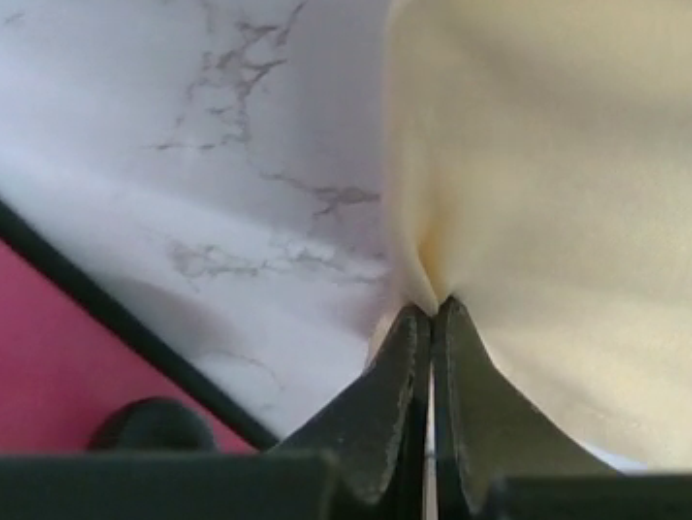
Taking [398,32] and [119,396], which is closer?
[398,32]

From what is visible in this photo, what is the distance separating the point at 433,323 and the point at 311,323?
0.059m

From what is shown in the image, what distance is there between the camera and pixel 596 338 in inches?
5.98

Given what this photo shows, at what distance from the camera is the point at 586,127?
0.118 meters

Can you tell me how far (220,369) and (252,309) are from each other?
3.5 centimetres

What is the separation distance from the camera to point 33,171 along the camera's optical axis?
0.175m

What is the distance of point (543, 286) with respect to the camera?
14.5cm

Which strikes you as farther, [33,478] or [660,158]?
[660,158]

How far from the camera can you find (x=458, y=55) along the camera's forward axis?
116 mm

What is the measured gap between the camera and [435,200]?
0.140 meters

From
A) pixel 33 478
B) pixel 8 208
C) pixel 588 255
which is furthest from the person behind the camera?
pixel 8 208

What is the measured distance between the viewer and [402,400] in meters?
0.095

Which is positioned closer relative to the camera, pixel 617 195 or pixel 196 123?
pixel 617 195

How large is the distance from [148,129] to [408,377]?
79 millimetres

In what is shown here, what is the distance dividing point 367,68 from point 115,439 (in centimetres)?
10.5

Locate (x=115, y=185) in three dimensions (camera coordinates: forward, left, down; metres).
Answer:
(0.169, 0.049, -0.016)

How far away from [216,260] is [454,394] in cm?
9.4

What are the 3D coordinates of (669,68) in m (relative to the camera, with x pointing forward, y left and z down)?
(0.106, -0.048, -0.028)

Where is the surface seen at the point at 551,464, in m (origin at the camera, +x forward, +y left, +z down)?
(0.075, -0.021, 0.020)

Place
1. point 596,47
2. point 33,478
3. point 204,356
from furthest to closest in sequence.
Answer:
point 204,356 → point 596,47 → point 33,478

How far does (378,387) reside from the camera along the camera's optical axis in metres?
0.101

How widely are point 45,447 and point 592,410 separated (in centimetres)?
12.4

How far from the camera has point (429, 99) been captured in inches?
4.91
